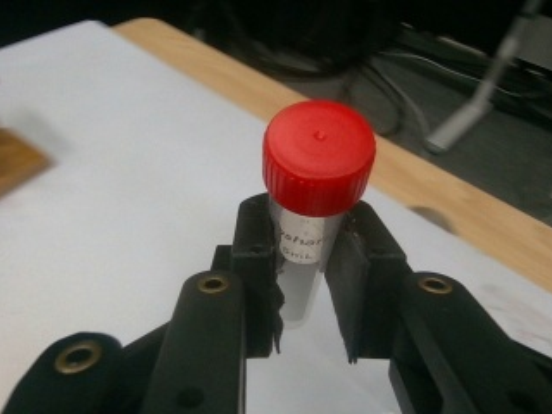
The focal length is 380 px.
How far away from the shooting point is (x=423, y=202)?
37.8cm

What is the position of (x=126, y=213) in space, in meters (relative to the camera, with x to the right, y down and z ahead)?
(-0.129, 0.005, 0.321)

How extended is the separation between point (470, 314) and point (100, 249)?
0.950 ft

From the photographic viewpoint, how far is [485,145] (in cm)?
141.1

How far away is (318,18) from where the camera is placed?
4.636ft

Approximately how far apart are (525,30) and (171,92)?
137.8cm

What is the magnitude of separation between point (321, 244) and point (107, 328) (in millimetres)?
223

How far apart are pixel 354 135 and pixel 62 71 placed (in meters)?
0.503

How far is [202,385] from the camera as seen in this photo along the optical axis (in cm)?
4.8

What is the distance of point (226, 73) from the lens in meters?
0.514

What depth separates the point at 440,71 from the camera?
1761 millimetres

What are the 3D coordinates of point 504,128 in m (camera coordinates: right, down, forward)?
(0.895, -0.308, 1.488)

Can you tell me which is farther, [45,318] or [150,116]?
[150,116]

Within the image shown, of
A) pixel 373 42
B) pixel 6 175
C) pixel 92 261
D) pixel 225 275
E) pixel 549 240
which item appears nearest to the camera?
pixel 225 275

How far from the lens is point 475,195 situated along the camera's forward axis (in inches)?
15.36

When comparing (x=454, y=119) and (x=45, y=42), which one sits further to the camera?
(x=454, y=119)

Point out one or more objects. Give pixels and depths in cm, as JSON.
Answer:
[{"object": "red screw cap", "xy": [318, 173], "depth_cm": 6.7}]

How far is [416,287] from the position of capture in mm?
70
